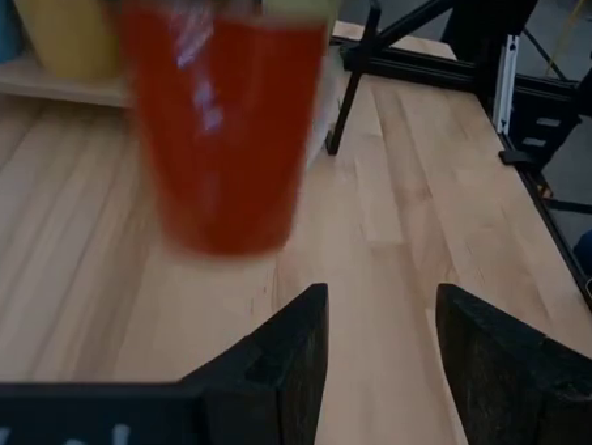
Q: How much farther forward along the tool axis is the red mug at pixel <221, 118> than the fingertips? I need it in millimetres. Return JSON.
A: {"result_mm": 76}
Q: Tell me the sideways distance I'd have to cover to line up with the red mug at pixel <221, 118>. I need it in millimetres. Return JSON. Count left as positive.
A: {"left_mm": 62}
